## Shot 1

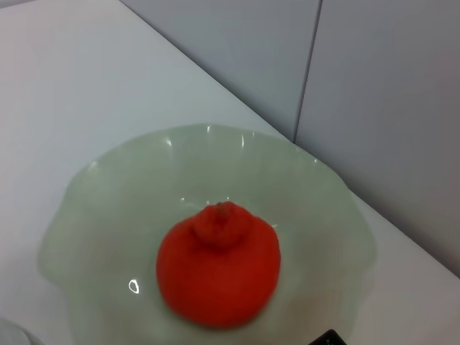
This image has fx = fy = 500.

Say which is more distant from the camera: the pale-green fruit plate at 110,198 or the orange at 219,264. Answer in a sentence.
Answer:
Ranking the pale-green fruit plate at 110,198 and the orange at 219,264 by depth, the farther comes out as the pale-green fruit plate.
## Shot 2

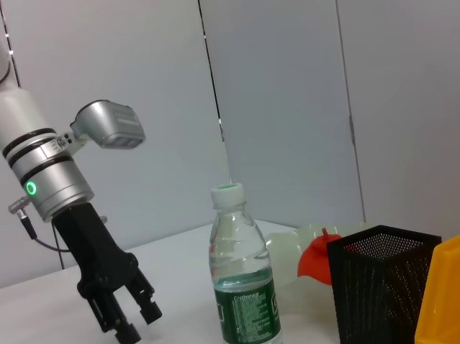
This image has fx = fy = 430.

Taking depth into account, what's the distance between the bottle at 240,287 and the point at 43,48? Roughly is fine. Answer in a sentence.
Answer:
The distance of the bottle at 240,287 from the point at 43,48 is about 67 cm.
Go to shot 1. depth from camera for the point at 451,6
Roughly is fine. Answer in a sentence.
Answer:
The distance between the lens and the point at 451,6 is 31 cm.
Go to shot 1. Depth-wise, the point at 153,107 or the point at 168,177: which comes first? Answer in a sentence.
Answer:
Checking the point at 153,107 against the point at 168,177, the one with less depth is the point at 168,177.
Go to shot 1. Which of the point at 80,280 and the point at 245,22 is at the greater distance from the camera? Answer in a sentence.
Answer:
Comparing the point at 245,22 and the point at 80,280, the more distant object is the point at 245,22.
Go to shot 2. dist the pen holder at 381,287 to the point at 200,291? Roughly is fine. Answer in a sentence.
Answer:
Between the pen holder at 381,287 and the point at 200,291, the distance is 34 cm.
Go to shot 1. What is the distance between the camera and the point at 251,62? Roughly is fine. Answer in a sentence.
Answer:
Looking through the camera, the point at 251,62 is about 50 cm away.
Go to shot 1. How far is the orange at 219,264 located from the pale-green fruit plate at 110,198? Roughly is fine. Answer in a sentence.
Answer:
The actual distance between the orange at 219,264 and the pale-green fruit plate at 110,198 is close to 11 cm.
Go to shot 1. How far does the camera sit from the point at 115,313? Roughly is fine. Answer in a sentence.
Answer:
The camera sees the point at 115,313 at a depth of 34 cm.
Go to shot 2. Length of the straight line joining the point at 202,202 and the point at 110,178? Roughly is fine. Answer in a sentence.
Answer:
The estimated distance from the point at 110,178 to the point at 202,202 is 22 cm.
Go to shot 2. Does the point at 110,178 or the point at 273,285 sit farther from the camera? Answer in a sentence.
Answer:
For the point at 110,178 versus the point at 273,285, the deeper object is the point at 110,178.
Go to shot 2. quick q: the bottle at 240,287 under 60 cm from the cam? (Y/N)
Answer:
Y
